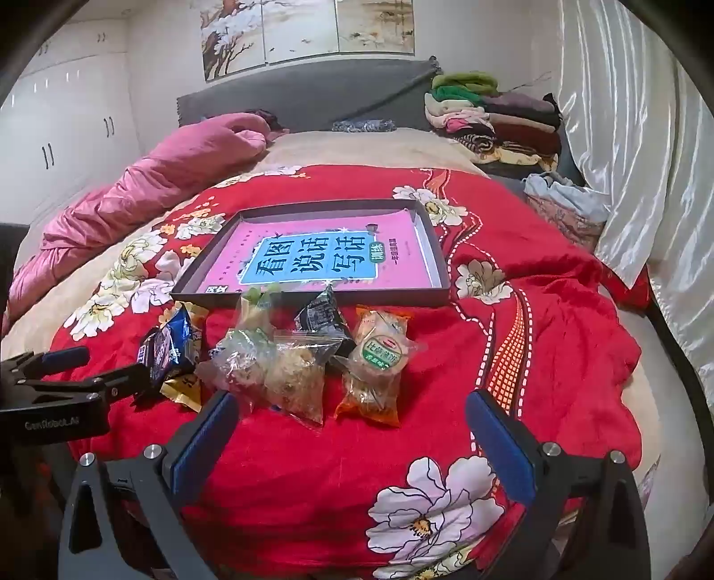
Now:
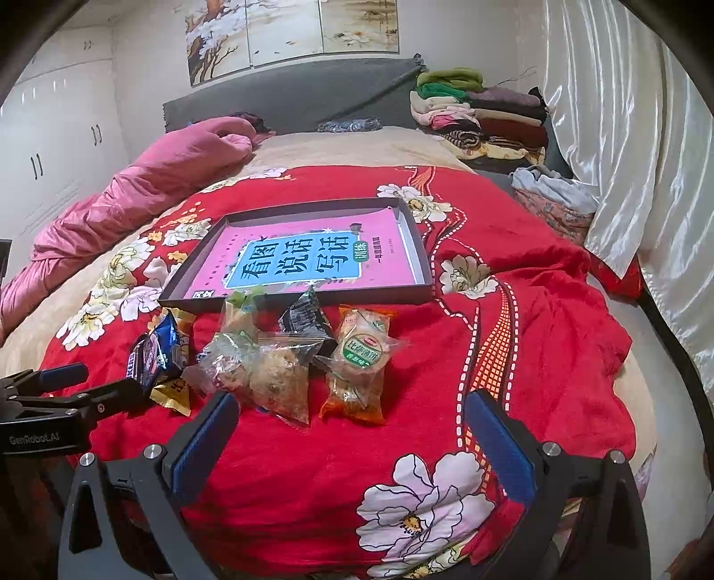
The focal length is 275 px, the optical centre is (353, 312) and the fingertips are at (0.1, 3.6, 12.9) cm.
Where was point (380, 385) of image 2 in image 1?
[397, 388]
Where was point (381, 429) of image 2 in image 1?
[396, 431]
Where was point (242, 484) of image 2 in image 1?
[249, 485]
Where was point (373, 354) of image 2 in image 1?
[392, 356]
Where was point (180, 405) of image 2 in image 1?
[190, 401]
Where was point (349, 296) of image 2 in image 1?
[366, 297]
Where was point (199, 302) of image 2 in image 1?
[213, 297]
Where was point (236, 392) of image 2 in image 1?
[249, 390]
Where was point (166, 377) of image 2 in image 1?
[178, 372]
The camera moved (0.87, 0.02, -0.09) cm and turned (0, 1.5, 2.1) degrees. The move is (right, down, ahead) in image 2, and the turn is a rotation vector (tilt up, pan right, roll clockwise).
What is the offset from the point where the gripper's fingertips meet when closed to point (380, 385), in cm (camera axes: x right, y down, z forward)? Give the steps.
Same point in image 1: (397, 388)
Lens distortion: small
Without the rotation = (397, 388) rotated by (0, -1.5, -2.1) degrees = (392, 386)
Parallax in x = 392 − 380 = 12 px
Pixels from centre = 392 − 353 = 39 px
Depth = (focal length × move right − pixels from centre × move ahead) ÷ parallax = (275 × 0.87 − 39 × (-0.09)) ÷ 12 = (239.25 − (-3.51)) ÷ 12 = 242.76 ÷ 12 = 20.2 cm
Right of the camera = (x − centre x) × depth ÷ focal length = (380 − 353) × 20.2 ÷ 275 = 2.0 cm
Down from the camera = (y − centre y) × depth ÷ focal length = (385 − 312) × 20.2 ÷ 275 = 5.4 cm
From the fingertips = (right, down, depth) − fingertips = (2.0, 5.4, 20.2) − (0.1, 3.6, 12.9) = (1.9, 1.8, 7.3) cm
Between the fingers? no
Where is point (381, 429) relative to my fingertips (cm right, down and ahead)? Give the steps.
Same point in image 1: (396, 431)
Lens distortion: too large to triangulate
Depth by eye ≈ 18.1 cm
Right of the camera ≈ 2.0 cm
Down from the camera ≈ 8.3 cm
From the fingertips = (right, down, depth) − fingertips = (2.0, 8.3, 18.1) − (0.1, 3.6, 12.9) = (1.9, 4.7, 5.2) cm
Between the fingers? no
